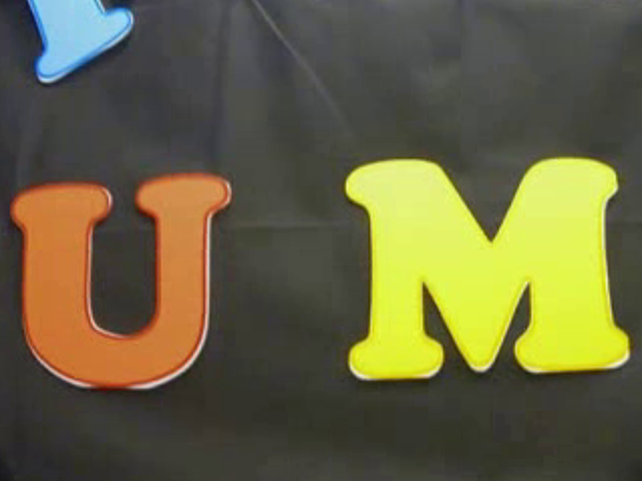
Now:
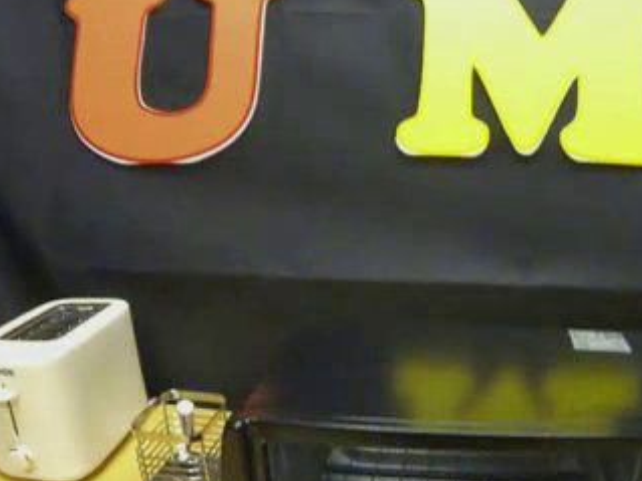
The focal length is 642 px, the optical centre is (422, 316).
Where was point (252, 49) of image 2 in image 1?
[199, 269]
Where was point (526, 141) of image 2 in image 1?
[480, 357]
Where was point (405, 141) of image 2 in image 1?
[359, 366]
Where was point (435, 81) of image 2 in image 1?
[385, 300]
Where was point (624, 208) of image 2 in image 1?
[584, 411]
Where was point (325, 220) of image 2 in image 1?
[284, 443]
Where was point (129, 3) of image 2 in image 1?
[74, 213]
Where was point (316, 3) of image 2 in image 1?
[261, 215]
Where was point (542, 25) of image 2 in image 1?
[490, 229]
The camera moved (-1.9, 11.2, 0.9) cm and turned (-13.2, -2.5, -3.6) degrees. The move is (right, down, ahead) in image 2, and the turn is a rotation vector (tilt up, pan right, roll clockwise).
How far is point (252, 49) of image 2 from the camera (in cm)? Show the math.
Match in image 1: (199, 269)
Lens distortion: too large to triangulate
Depth ≈ 66.5 cm
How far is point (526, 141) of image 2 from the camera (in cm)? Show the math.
Match in image 1: (480, 357)
Lens distortion: too large to triangulate
Depth ≈ 70.1 cm
